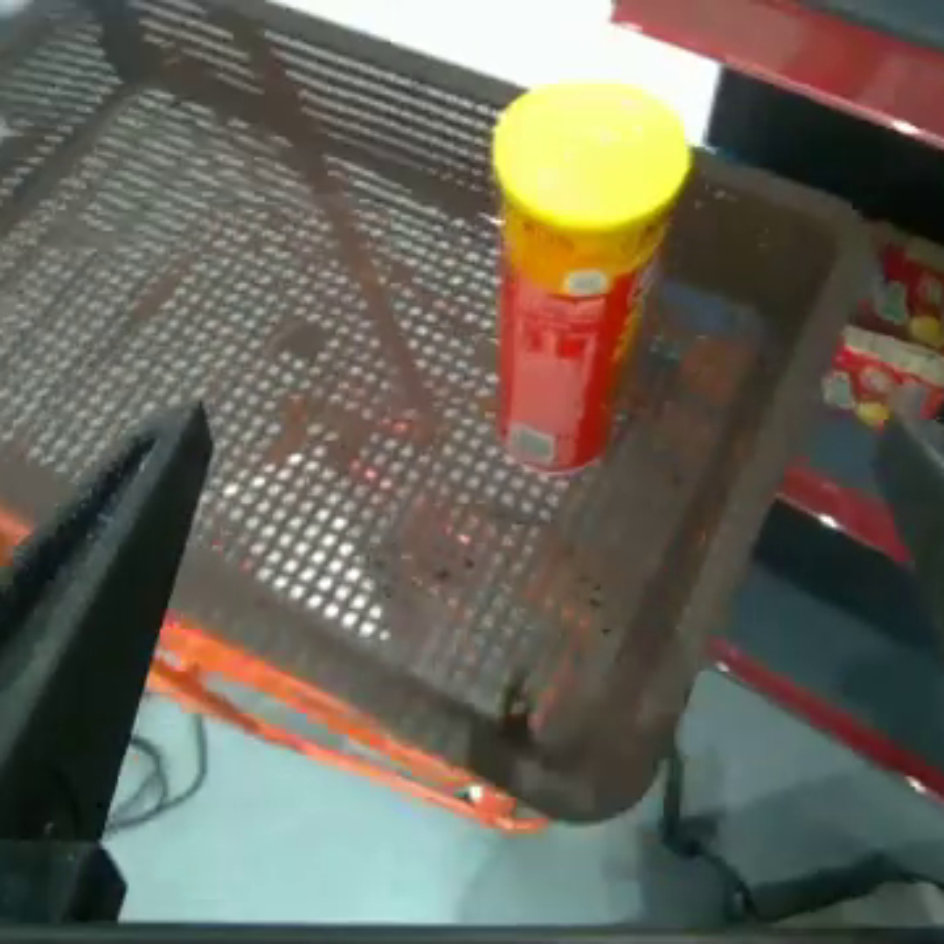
[request] how wide the yellow lid at (x=588, y=140) is?
[reply] I'd say 0.074 meters.
